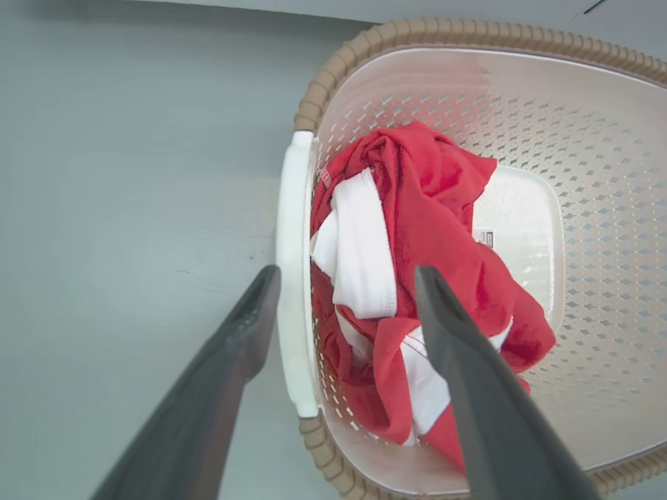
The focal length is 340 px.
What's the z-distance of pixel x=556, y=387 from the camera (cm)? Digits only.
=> 25.9
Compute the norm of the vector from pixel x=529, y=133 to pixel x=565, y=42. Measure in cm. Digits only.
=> 8.9
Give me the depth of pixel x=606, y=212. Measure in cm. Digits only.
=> 26.2
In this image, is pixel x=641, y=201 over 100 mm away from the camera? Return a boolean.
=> True
